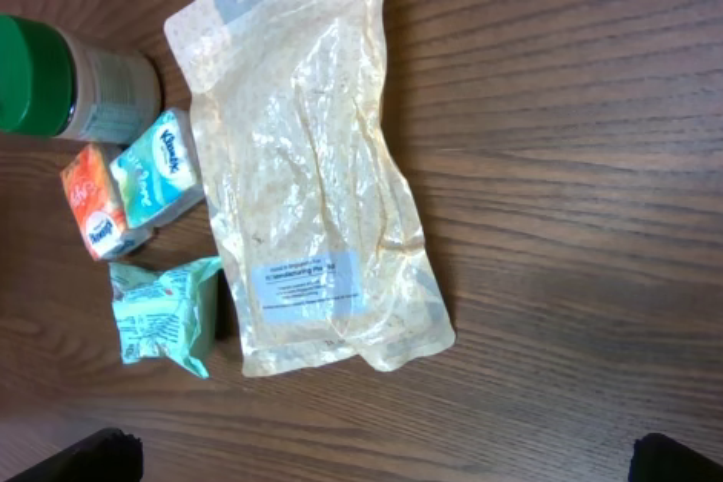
I'd like to know the width of the label near (309,289). (in mm) Tell me briefly.
Best guess: 32 mm.
If I'm looking through this camera, how far away is the label near (309,289) in mm? Answer in a sentence.
The depth is 262 mm.
Say how far the bag near (281,59) is from the green-lidded jar near (63,89). (in mm) Tell me briefly.
138 mm
Depth to the green-lidded jar, please. (in mm) Answer in a sentence.
It's about 286 mm away.
